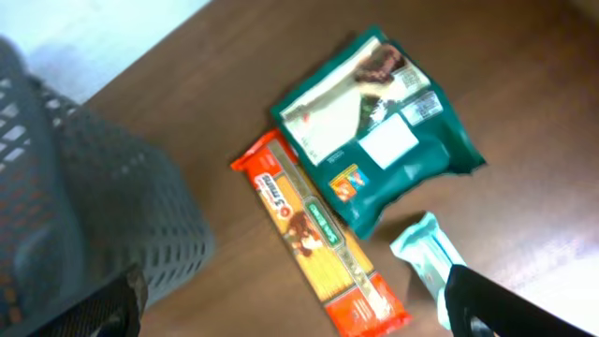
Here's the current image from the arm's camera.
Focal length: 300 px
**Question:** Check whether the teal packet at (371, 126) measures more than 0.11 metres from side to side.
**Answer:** yes

